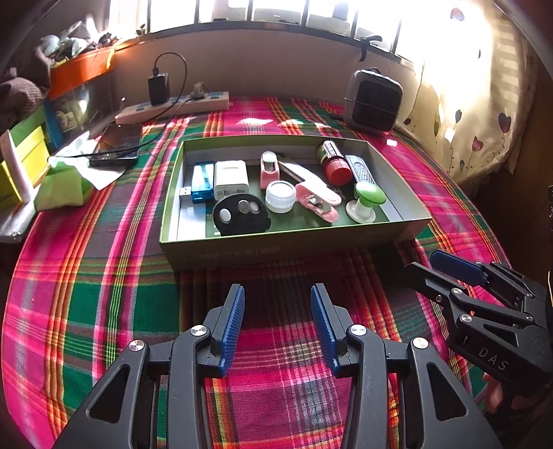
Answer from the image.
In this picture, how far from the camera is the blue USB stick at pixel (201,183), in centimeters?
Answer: Depth: 18.9 centimeters.
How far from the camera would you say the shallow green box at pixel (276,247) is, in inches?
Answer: About 5.7 inches from the camera.
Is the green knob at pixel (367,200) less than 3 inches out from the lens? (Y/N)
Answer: N.
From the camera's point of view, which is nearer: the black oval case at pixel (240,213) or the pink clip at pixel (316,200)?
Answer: That would be the black oval case.
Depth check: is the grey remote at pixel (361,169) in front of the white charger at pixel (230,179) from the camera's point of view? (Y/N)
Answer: N.
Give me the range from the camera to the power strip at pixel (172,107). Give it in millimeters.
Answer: 334 millimeters.
